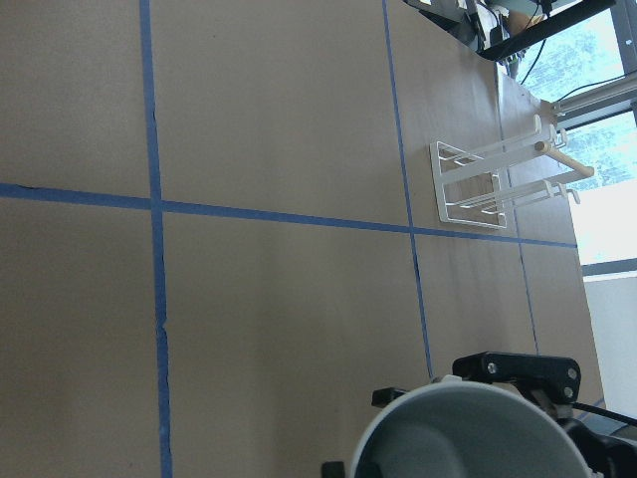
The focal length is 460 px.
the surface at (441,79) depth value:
0.837 meters.
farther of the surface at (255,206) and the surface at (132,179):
The surface at (255,206).
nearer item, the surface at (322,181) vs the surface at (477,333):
The surface at (322,181).
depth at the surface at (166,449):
0.366 meters.
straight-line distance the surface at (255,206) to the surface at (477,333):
0.474 meters.
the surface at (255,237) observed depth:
0.468 meters.
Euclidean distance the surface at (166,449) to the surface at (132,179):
0.220 meters.
